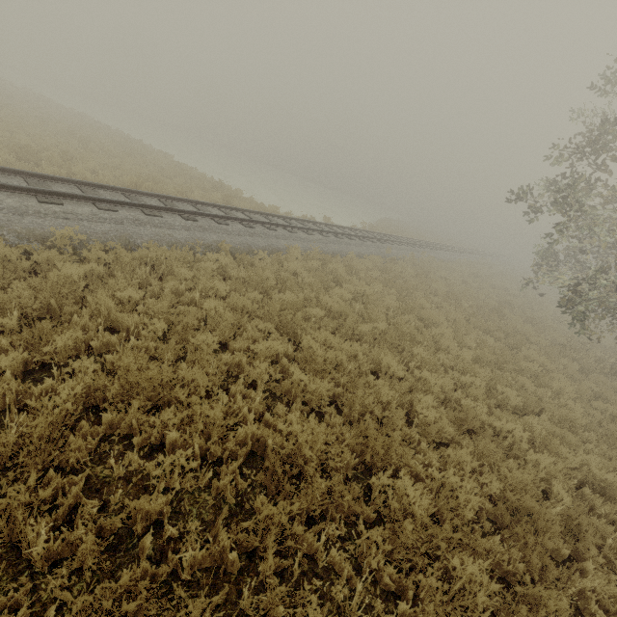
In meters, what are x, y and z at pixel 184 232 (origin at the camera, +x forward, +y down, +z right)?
(9.52, -2.33, -3.82)

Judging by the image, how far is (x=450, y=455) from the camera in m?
4.70

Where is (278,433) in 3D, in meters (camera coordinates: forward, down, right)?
(4.28, 1.73, -0.42)

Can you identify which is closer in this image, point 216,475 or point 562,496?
point 216,475

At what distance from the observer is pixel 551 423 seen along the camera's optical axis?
724 cm

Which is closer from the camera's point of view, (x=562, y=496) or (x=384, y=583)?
(x=384, y=583)

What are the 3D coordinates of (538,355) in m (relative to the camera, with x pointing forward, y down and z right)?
(10.27, 1.56, 7.65)

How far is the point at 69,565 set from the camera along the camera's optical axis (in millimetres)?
2535

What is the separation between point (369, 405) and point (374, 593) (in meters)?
2.61

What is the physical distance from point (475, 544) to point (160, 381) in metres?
4.56

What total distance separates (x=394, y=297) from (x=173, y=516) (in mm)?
9966

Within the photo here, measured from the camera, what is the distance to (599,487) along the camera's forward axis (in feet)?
18.8

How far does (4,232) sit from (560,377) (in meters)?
15.0

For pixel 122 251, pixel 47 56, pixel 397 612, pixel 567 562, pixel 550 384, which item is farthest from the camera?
pixel 47 56

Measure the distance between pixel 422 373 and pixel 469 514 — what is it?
3.04 m

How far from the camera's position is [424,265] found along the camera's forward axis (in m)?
19.9

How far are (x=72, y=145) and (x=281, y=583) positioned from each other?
822 inches

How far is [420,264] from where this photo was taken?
1922 centimetres

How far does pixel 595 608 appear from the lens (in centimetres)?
370

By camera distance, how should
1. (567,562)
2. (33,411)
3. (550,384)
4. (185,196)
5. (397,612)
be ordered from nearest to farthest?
(397,612) → (33,411) → (567,562) → (550,384) → (185,196)

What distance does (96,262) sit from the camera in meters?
6.58

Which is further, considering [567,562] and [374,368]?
[374,368]

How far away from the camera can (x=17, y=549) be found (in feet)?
8.67
